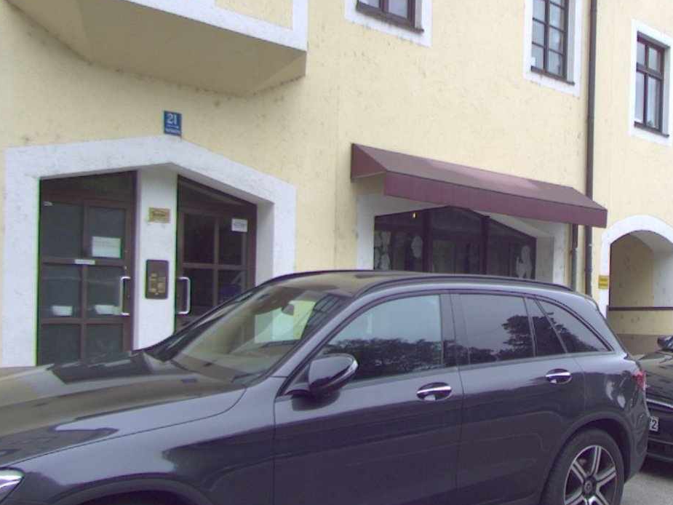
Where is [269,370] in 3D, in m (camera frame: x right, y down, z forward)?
(-0.30, 0.53, 3.41)

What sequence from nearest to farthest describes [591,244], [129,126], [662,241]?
[129,126] < [591,244] < [662,241]

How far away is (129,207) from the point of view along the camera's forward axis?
866cm

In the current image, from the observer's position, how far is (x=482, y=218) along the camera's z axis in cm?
1244

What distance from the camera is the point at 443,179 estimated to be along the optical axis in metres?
9.89

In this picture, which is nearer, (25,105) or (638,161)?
(25,105)

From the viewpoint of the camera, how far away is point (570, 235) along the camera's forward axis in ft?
41.5

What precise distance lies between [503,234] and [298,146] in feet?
14.7

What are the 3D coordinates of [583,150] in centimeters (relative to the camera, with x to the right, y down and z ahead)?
(455, -181, 1294)

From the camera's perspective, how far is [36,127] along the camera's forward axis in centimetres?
783

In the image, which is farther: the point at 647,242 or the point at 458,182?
the point at 647,242

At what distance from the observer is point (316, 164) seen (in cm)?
963

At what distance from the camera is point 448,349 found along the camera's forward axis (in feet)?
12.4

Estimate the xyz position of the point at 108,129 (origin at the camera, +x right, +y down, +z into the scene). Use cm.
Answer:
(-239, -124, 821)

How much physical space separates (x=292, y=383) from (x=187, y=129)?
5.86 m

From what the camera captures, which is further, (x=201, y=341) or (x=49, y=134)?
(x=49, y=134)

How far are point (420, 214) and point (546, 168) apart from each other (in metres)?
2.44

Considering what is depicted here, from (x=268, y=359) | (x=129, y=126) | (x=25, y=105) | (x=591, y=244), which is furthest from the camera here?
(x=591, y=244)

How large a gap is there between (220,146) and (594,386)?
582 centimetres

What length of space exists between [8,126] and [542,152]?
322 inches

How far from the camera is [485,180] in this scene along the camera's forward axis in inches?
419

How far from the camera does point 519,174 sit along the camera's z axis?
1184 centimetres

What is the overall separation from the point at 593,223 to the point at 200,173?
7.06 metres
